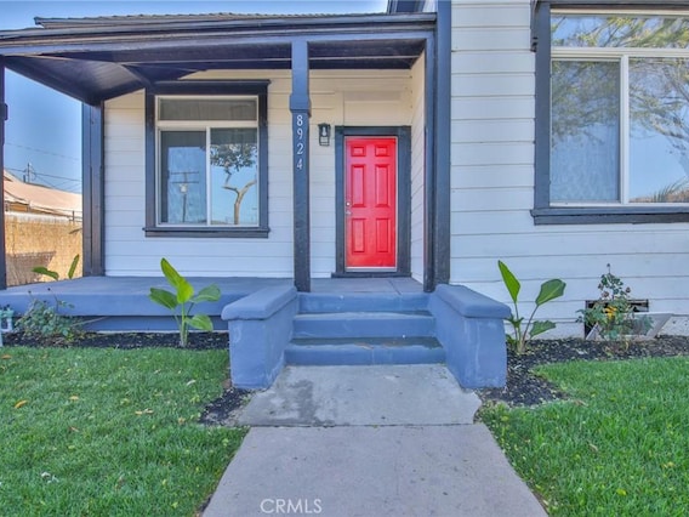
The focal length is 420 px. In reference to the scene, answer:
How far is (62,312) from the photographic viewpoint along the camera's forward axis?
434cm

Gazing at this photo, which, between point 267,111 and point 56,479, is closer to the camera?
point 56,479

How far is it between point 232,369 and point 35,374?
1591 mm

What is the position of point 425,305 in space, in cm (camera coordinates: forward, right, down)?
(412, 79, 46)

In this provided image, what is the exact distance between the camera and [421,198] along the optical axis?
4.75 metres

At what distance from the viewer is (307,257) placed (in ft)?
13.8

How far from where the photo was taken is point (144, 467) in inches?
80.7

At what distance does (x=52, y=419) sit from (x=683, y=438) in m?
3.53

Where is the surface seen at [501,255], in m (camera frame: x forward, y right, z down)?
(4.23, 1.59, -0.03)

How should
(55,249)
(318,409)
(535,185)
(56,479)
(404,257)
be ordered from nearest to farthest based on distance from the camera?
1. (56,479)
2. (318,409)
3. (535,185)
4. (404,257)
5. (55,249)

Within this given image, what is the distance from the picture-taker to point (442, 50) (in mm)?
4139

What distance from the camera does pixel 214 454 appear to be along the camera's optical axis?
2.19 m

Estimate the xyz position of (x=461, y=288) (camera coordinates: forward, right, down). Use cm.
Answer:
(390, 109, 28)

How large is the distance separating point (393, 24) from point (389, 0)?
9.17 feet

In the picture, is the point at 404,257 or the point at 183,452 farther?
the point at 404,257

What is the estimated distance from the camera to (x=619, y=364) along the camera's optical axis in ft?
10.8

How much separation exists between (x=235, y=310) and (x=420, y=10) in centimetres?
477

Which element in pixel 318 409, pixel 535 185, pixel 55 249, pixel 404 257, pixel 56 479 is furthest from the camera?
pixel 55 249

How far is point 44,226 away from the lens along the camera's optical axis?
8.97 m

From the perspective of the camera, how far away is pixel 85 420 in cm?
255

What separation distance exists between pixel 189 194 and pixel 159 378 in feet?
11.3

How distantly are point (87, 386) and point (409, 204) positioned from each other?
4.09 m

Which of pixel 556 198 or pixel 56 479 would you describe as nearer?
pixel 56 479
